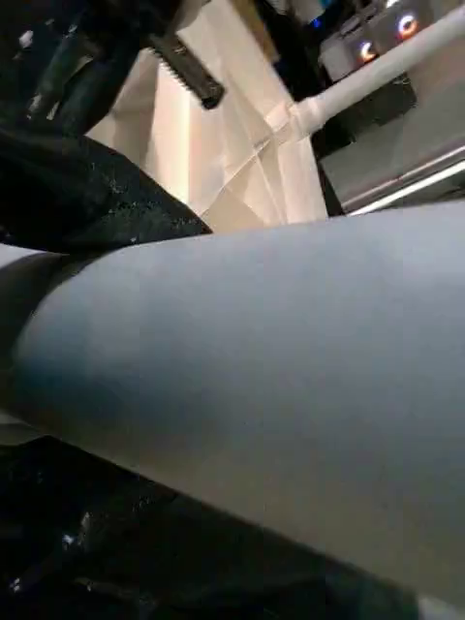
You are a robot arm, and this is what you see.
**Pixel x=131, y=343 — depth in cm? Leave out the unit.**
5.8

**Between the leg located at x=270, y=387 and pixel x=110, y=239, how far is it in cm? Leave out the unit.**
4.4

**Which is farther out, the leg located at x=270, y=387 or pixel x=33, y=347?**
pixel x=33, y=347

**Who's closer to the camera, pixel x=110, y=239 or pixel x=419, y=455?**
pixel x=419, y=455

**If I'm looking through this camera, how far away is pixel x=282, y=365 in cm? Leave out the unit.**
4.6

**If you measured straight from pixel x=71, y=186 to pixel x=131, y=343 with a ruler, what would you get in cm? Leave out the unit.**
2.8

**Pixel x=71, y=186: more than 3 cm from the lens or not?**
Yes.

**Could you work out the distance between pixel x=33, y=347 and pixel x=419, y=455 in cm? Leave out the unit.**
6.4

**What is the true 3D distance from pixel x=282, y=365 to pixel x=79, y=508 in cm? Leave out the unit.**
4.5

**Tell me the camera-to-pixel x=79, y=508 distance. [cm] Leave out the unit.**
6.4

